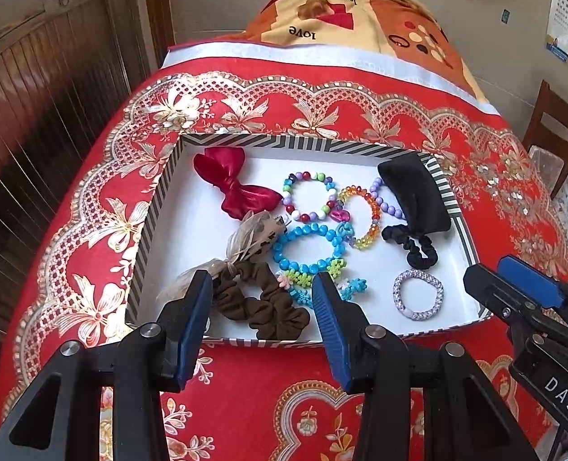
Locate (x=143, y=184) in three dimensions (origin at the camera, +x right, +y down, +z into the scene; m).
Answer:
(-0.168, -0.055, 0.302)

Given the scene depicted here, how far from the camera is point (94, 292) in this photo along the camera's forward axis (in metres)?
0.223

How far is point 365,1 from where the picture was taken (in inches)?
19.63

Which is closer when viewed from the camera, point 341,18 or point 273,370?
point 273,370

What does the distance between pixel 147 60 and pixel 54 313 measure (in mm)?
708

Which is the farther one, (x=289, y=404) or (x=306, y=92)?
(x=306, y=92)

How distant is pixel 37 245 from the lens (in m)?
0.340

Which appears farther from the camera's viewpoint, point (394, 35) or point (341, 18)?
point (394, 35)

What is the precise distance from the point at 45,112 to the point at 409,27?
0.786 m

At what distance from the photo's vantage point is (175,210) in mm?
278

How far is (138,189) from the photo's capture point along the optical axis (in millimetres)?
297

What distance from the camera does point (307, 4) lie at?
0.462 meters

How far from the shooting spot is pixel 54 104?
327 millimetres

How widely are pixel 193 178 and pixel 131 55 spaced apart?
0.522m

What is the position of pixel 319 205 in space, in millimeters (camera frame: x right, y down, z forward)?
(39, -28, 305)

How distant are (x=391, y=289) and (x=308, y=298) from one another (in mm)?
87

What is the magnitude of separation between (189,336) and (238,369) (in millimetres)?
151

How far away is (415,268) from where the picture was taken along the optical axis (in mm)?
264

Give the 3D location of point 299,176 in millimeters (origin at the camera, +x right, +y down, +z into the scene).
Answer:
(18, -62, 317)

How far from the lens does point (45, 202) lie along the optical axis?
0.353 meters

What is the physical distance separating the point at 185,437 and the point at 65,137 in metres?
0.519

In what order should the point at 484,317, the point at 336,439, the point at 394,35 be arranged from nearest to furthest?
the point at 336,439
the point at 484,317
the point at 394,35

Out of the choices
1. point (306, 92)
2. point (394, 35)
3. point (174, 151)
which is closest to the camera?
point (174, 151)
